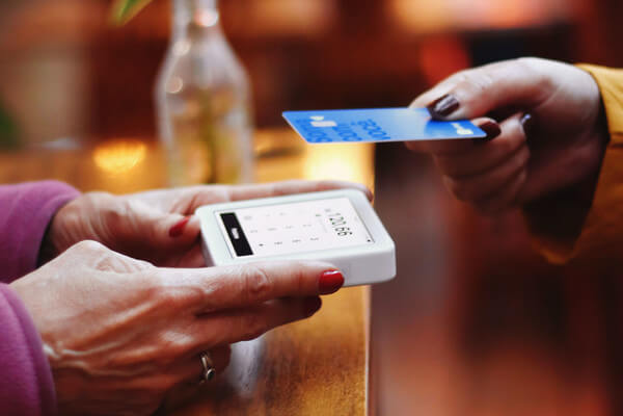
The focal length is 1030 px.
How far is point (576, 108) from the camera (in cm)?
51.0
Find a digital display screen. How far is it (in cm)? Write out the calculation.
Location: (293, 227)
Endpoints: (222, 231), (363, 225)
Size in pixels = sqrt((363 - 222)^2 + (231 - 225)^2) = 141 px
Physical size: about 5.8 cm
Depth = focal length * physical size / size in pixels = 1030 * 5.8 / 141 = 42.4 cm
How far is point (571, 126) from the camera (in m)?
0.519
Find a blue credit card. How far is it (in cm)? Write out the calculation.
Location: (377, 125)
Endpoints: (283, 117), (485, 133)
Size in pixels = sqrt((485 - 283)^2 + (133 - 117)^2) = 203 px
Physical size: about 8.7 cm
Depth = focal length * physical size / size in pixels = 1030 * 8.7 / 203 = 44.1 cm
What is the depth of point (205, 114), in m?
0.554
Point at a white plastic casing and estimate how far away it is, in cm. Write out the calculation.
Location: (341, 258)
Endpoints: (201, 225), (395, 250)
Size in pixels = sqrt((395 - 201)^2 + (250 - 225)^2) = 196 px
Physical size: about 7.6 cm
Depth = focal length * physical size / size in pixels = 1030 * 7.6 / 196 = 39.9 cm
